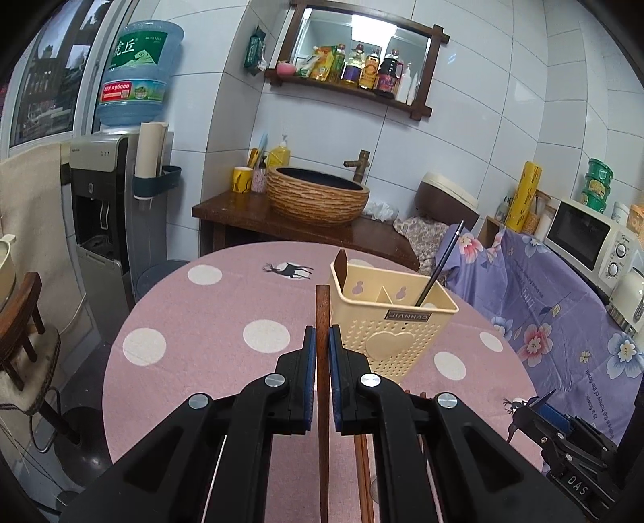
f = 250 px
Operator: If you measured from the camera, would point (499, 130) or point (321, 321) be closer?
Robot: point (321, 321)
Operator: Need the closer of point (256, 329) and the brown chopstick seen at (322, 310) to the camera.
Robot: the brown chopstick seen at (322, 310)
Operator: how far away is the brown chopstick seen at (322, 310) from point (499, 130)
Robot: roughly 139.6 cm
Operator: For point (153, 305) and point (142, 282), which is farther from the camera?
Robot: point (142, 282)
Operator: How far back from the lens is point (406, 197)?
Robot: roughly 111.7 cm
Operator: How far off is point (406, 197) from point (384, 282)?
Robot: roughly 96.2 cm
